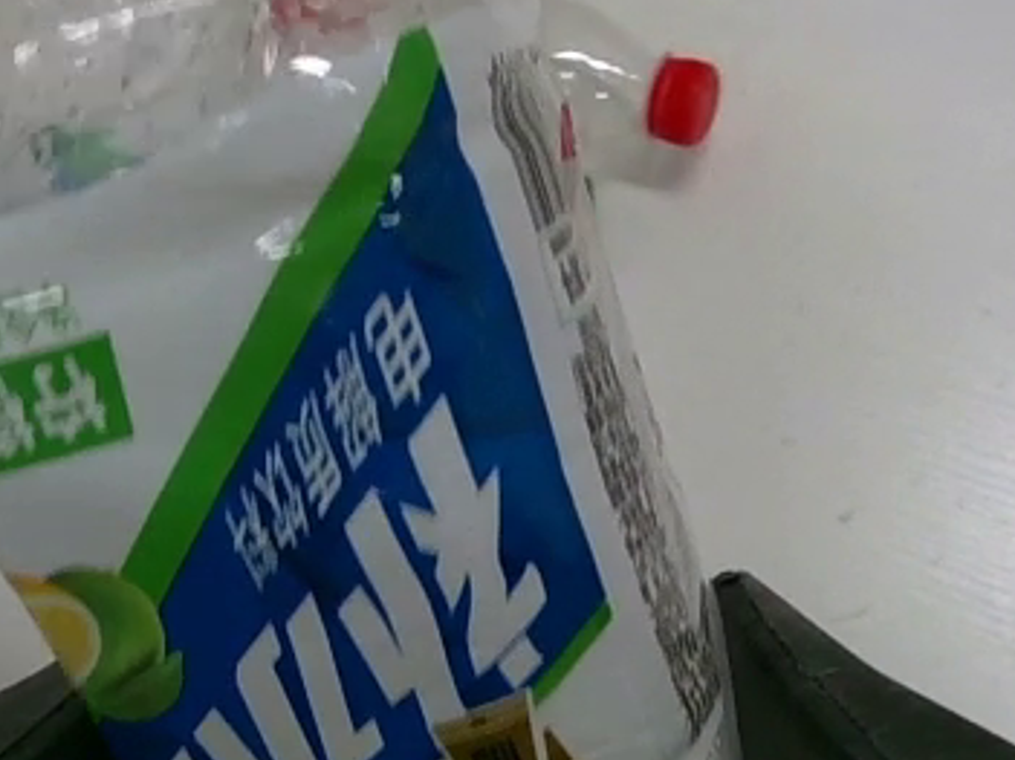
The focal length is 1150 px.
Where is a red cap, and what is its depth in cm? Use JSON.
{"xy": [686, 85], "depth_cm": 41.7}
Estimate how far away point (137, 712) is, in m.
0.097
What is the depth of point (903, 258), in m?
0.415
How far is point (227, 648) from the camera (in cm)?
9.4
